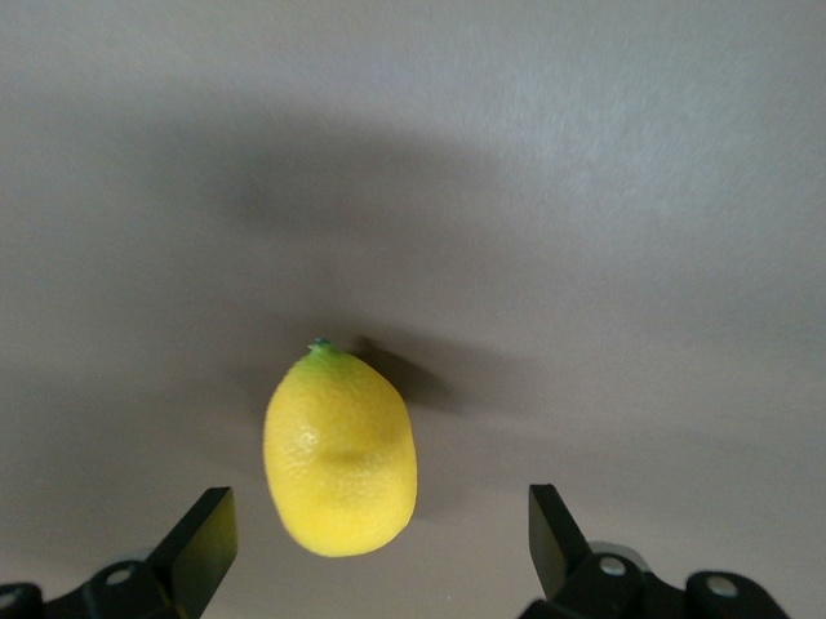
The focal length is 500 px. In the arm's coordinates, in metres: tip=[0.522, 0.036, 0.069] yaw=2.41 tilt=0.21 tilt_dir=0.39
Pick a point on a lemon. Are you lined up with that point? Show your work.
Lemon: pixel (340, 454)
Going straight down, the gripper lands at: (391, 455)
Error right in the picture ~ -0.018 m
Error up in the picture ~ 0.005 m
Picture right, in the arm's axes = (cos(yaw), sin(yaw)) = (cos(2.41), sin(2.41)) = (-0.744, 0.668)
Picture up, in the arm's axes = (-sin(yaw), cos(yaw)) = (-0.668, -0.744)
Move = error right * picture right + error up * picture up = -0.018 * (-0.744, 0.668) + 0.005 * (-0.668, -0.744) = (0.010, -0.016) m
Goal = tip + move = (0.522, 0.036) + (0.010, -0.016) = (0.532, 0.020) m
Length of the move = sqrt(0.010**2 + (-0.016)**2) = 0.019 m
Lined up (within 0.02 m)? 0.019 < 0.02, so yes
